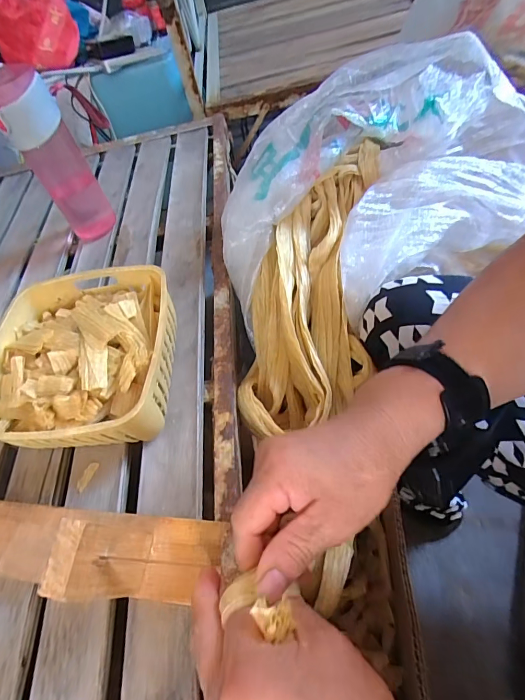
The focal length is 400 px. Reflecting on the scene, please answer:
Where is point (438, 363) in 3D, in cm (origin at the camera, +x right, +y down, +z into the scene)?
(11.3, 0.9, 26.5)

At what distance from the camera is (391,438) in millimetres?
241

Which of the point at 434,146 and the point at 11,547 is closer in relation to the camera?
the point at 11,547

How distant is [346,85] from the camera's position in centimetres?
47.1

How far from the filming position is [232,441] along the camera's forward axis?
0.39 m

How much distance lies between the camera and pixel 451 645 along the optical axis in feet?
1.85

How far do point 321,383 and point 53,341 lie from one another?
26.3 centimetres

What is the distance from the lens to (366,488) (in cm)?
22.6

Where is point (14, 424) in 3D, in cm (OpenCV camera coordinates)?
(-23.5, 7.0, 37.2)

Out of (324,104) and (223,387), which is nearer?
(223,387)

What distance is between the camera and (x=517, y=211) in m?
0.43

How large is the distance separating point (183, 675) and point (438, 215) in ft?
1.52

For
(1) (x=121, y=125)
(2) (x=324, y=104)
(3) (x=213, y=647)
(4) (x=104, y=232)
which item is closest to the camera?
(3) (x=213, y=647)

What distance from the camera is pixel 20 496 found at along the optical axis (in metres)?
0.39

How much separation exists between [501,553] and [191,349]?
580 mm

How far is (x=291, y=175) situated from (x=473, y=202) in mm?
200

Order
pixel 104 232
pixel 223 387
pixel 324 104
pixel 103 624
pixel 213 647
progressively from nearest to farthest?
pixel 213 647
pixel 103 624
pixel 223 387
pixel 324 104
pixel 104 232

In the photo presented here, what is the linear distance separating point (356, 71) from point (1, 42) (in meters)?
1.06

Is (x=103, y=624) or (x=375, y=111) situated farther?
(x=375, y=111)

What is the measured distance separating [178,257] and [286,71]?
0.68m

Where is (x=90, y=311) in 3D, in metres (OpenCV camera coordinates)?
(-0.172, -0.038, 0.391)

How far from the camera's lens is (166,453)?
1.274 ft

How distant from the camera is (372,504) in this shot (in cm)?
22.6
